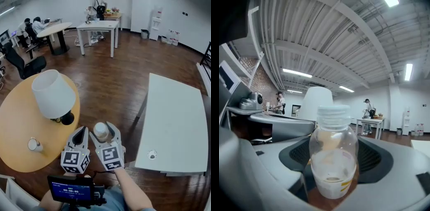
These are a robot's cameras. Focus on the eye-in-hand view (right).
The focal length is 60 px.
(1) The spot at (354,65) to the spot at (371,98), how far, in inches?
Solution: 89.9 in
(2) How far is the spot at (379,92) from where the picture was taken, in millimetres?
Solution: It's about 2694 mm away.
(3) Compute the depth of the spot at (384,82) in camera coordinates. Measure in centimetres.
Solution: That's 238.7 cm.
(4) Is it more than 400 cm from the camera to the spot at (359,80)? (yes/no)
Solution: no
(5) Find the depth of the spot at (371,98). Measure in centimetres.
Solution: Depth: 313.9 cm.
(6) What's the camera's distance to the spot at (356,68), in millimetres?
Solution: It's about 2234 mm away.
